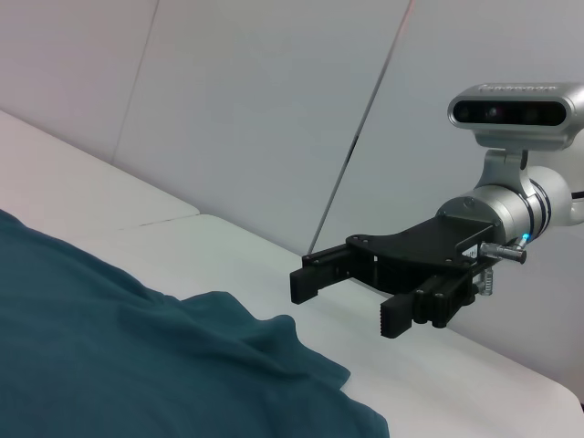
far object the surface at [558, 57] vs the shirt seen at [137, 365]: The surface at [558, 57]
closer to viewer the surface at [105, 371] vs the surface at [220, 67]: The surface at [105, 371]
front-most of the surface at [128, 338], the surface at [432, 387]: The surface at [128, 338]
